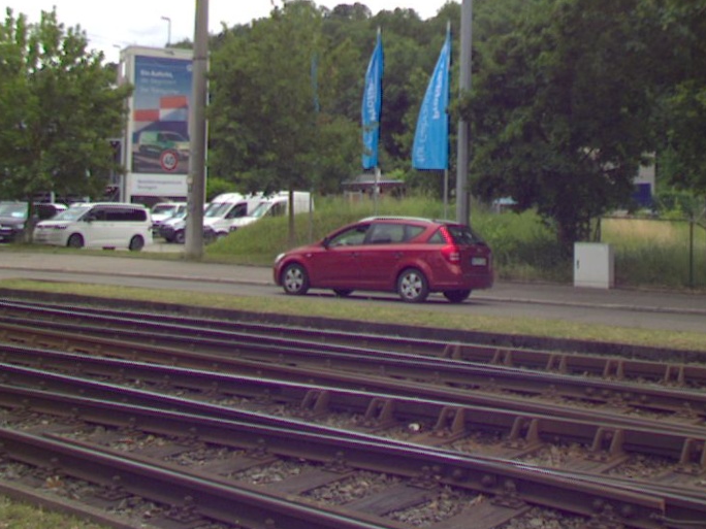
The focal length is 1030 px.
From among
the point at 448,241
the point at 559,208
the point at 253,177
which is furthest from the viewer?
the point at 253,177

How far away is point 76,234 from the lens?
40059 millimetres

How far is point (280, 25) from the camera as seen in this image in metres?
28.9

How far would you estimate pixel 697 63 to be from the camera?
19091 mm

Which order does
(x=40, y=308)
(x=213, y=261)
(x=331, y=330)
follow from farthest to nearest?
(x=213, y=261), (x=40, y=308), (x=331, y=330)

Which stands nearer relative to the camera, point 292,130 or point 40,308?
point 40,308

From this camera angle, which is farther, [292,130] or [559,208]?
[292,130]

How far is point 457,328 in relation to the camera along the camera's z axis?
1272 centimetres

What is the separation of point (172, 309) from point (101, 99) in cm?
2327

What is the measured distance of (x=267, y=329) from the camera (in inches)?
505

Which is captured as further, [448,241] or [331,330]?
[448,241]

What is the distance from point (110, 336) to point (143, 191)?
52477mm

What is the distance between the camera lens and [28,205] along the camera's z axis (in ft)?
121

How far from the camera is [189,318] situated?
47.9 feet

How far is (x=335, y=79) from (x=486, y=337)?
58.5ft

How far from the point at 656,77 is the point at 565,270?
236 inches

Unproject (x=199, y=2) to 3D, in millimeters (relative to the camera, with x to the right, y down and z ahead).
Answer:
(-4540, -7535, 29938)

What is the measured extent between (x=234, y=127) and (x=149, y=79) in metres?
37.1

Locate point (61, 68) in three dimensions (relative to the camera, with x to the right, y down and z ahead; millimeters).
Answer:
(-10037, -6542, 35002)

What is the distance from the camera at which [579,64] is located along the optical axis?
837 inches

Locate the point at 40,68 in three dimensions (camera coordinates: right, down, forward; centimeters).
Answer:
(-1080, -660, 3526)

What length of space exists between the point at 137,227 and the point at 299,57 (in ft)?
53.0

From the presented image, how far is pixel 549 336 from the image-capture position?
1196 cm
